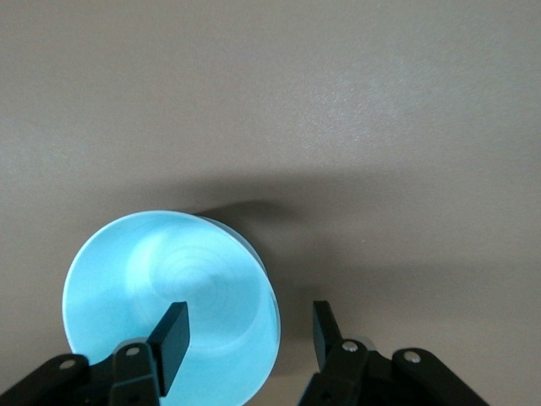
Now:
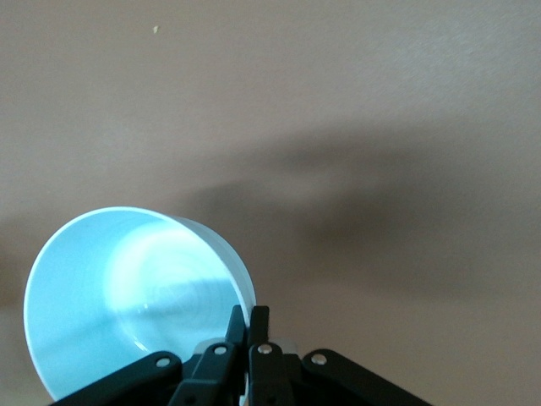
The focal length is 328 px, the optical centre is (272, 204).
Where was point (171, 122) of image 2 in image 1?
out of view
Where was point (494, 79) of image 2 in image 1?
[313, 98]
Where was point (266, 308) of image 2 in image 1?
on the gripper
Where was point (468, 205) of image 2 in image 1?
[290, 242]
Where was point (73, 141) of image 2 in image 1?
out of view
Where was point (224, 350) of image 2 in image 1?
on the gripper
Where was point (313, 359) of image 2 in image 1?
on the gripper
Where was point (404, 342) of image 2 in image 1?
out of view
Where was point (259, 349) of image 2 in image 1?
on the gripper
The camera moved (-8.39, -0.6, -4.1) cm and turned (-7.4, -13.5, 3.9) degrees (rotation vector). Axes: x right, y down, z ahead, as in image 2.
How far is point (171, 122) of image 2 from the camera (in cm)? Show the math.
Same point in image 1: out of view, so can't triangulate
Estimated depth ≈ 29.9 cm
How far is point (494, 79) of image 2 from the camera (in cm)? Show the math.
Same point in image 1: (313, 98)
Lens distortion: small
Corrected for the turn = (313, 98) rotated by (7.4, 13.5, -3.9) degrees = (390, 35)
Disparity in x = 390 − 494 = -104 px
Pixels from centre = 390 − 272 = 118 px
Depth = (focal length × move right − pixels from centre × move ahead) ÷ disparity = (328 × (-8.39) − 118 × (-4.1)) ÷ (-104) = (-2751.92 − (-483.8)) ÷ (-104) = -2268.12 ÷ (-104) = 21.8 cm
